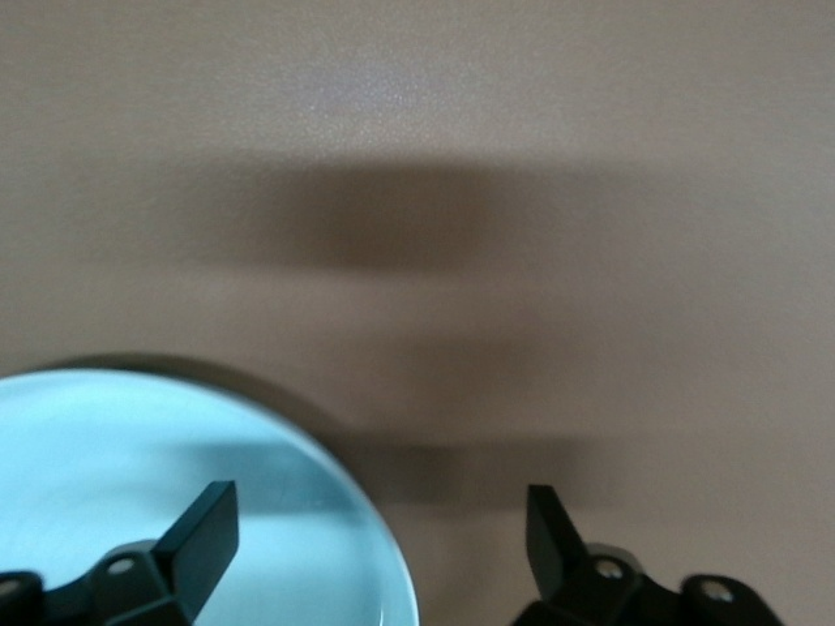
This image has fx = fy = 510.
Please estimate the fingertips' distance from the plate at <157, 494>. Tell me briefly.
7.5 centimetres away.
